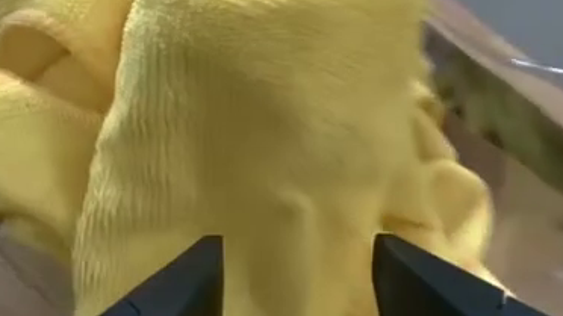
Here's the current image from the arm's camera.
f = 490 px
sensor-to-spot at 203,151 distance ... 4.4 inches
distance camera to the spot at 102,309 ... 4.7 inches
the spot at 82,126 farther than the spot at 233,86 by ... 0.9 inches
lens-to-spot at 239,138 distance ... 4.4 inches
the spot at 286,74 z-depth ... 4.1 inches
